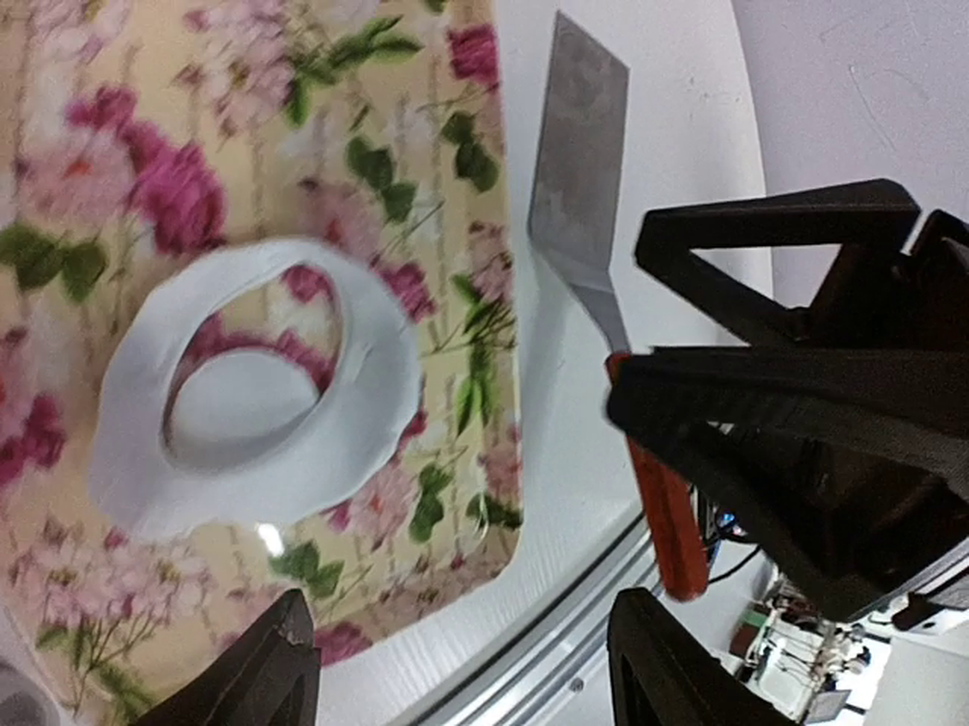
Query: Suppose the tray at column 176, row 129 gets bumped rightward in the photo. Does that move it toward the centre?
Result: yes
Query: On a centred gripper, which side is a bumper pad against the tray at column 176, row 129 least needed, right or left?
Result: right
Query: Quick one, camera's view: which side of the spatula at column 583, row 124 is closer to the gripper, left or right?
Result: left
